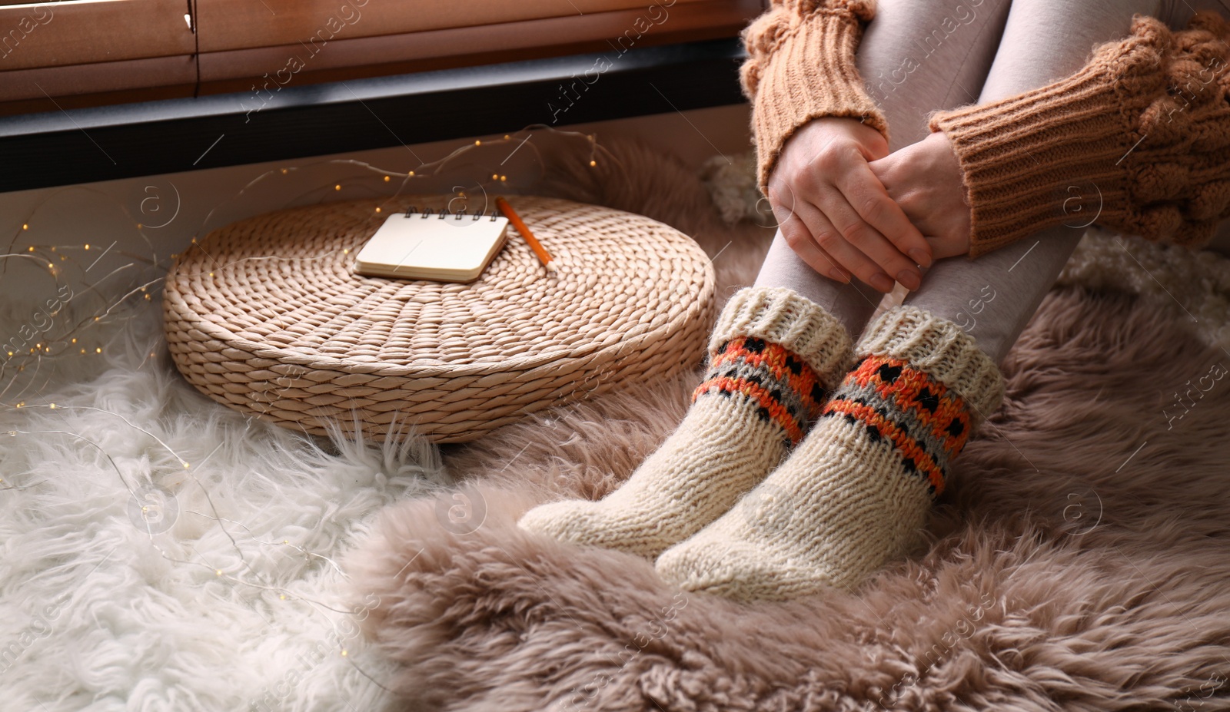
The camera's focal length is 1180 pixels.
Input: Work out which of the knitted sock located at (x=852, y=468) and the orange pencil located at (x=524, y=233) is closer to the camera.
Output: The knitted sock
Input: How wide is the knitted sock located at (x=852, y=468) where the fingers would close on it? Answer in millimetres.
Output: 87mm
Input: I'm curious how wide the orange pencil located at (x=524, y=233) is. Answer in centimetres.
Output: 0.8cm
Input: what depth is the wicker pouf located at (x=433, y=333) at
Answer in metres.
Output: 0.855m
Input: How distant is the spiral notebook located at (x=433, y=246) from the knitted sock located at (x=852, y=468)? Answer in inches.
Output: 16.2in
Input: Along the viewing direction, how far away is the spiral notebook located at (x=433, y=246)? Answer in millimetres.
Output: 951mm
